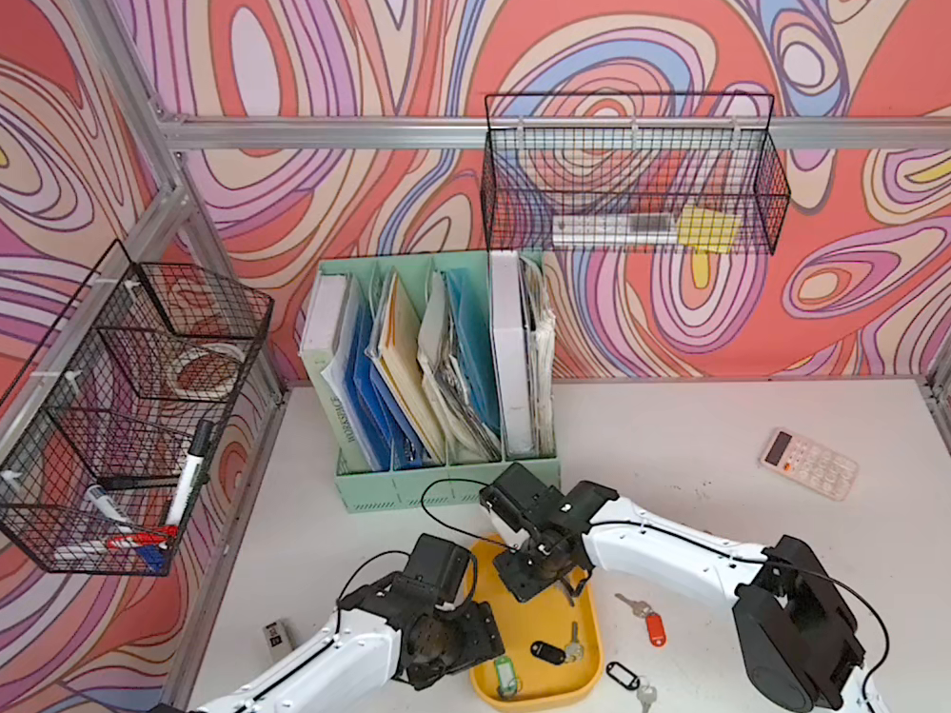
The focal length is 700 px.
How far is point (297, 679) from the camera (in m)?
0.517
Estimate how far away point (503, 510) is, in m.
0.781
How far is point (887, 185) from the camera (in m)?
1.000
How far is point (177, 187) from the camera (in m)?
0.941
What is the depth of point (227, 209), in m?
1.005
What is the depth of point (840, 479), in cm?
108.8
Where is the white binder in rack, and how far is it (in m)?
(510, 353), 0.954 m
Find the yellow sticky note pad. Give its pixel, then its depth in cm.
(700, 227), 93.1 cm
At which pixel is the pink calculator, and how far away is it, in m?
(810, 465), 1.098 m
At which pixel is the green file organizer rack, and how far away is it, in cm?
(431, 375), 93.7 cm
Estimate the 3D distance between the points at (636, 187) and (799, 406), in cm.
49.2
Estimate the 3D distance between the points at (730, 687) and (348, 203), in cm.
85.5
